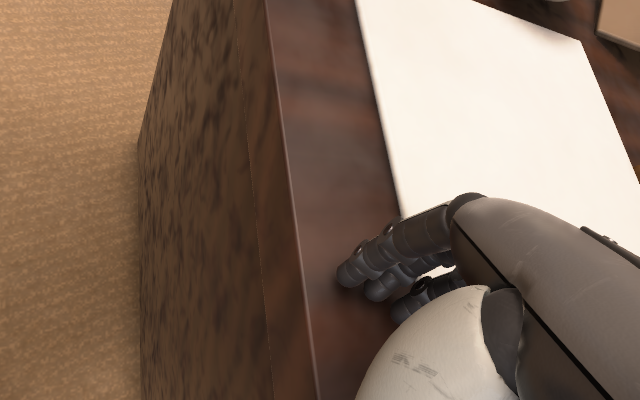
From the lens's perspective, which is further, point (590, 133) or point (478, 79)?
point (590, 133)

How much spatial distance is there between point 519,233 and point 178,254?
0.47m

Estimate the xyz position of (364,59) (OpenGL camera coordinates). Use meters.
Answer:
(0.026, 0.082, -0.243)

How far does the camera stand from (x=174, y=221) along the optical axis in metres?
0.53

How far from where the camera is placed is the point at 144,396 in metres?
0.73

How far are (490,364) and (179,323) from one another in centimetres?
47.4

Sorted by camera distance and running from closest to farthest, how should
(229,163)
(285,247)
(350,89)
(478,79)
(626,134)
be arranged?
(285,247) → (350,89) → (478,79) → (229,163) → (626,134)

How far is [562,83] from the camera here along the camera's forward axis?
0.34m

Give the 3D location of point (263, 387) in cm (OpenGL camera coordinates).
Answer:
(-3.5, -11.7, -26.0)

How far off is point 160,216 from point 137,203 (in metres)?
0.30

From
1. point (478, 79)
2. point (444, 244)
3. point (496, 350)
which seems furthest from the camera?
point (478, 79)

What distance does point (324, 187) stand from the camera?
0.649ft

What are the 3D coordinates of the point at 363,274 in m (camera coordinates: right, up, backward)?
(0.018, -0.030, -0.168)

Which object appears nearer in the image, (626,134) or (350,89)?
(350,89)

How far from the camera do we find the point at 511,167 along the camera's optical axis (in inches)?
10.46

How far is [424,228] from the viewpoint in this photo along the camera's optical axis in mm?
128

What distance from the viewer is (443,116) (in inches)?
9.86

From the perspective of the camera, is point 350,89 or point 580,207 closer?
point 350,89

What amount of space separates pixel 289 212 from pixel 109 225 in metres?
0.78

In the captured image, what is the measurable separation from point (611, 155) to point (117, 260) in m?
0.82

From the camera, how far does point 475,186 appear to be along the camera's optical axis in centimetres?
24.2

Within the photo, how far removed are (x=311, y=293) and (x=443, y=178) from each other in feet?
0.34

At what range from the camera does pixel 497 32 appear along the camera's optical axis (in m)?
0.32
